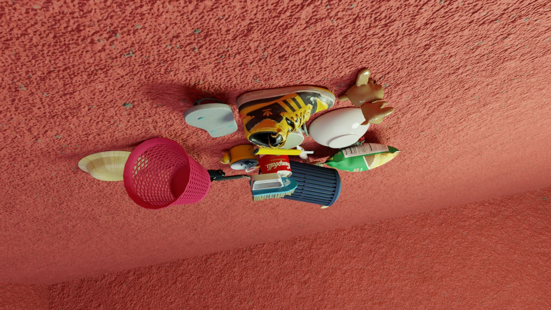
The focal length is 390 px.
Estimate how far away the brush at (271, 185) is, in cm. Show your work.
Edge pixels: (250, 188), (297, 183)
Physical span across the view ~ 13.1 cm
Span in pixels = sqrt((297 - 250)**2 + (188 - 183)**2) = 47 px
Distance = focal length * physical span / span in pixels = 390 * 13.1 / 47 = 108.7 cm
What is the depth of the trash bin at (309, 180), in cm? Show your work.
Edge pixels: (288, 177), (340, 187)
Physical span across the view ~ 17.4 cm
Span in pixels = sqrt((340 - 288)**2 + (187 - 177)**2) = 53 px
Distance = focal length * physical span / span in pixels = 390 * 17.4 / 53 = 128.0 cm
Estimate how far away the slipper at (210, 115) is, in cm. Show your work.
Edge pixels: (190, 107), (236, 130)
Physical span across the view ~ 11.9 cm
Span in pixels = sqrt((236 - 190)**2 + (130 - 107)**2) = 51 px
Distance = focal length * physical span / span in pixels = 390 * 11.9 / 51 = 91.0 cm
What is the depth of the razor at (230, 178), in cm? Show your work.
Edge pixels: (214, 179), (250, 177)
Physical span across the view ~ 12.9 cm
Span in pixels = sqrt((250 - 214)**2 + (179 - 177)**2) = 36 px
Distance = focal length * physical span / span in pixels = 390 * 12.9 / 36 = 139.8 cm
